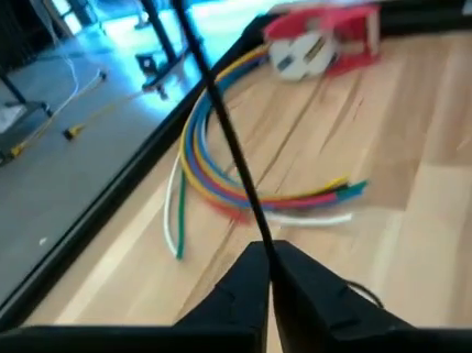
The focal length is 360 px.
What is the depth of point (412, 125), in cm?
32.4
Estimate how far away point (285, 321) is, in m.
0.09
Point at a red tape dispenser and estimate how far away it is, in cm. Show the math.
Location: (321, 39)
Endpoints: (268, 48), (378, 34)
Span in the image = sqrt((378 - 268)**2 + (48 - 34)**2) = 111 px
True span ~ 12.5 cm
Depth = focal length * true span / span in the image = 360 * 12.5 / 111 = 40.5 cm
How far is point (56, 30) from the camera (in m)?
4.04
